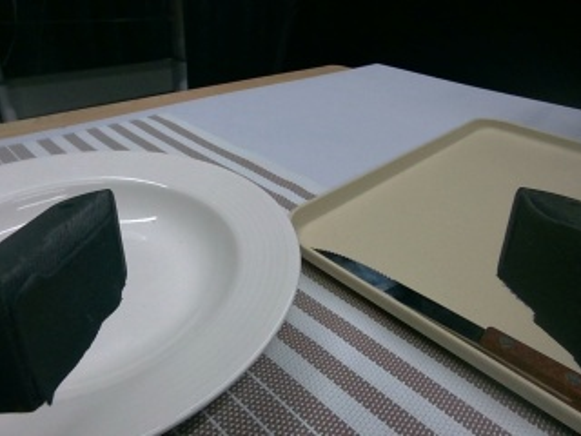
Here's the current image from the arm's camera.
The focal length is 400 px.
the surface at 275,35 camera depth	175 centimeters
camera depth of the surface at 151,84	176 centimeters
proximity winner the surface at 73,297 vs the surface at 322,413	The surface at 73,297
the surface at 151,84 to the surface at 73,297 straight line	190 centimeters
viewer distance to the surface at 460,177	36 centimeters
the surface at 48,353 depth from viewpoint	6 centimeters
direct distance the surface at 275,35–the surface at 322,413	183 centimeters
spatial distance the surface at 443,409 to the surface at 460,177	25 centimeters
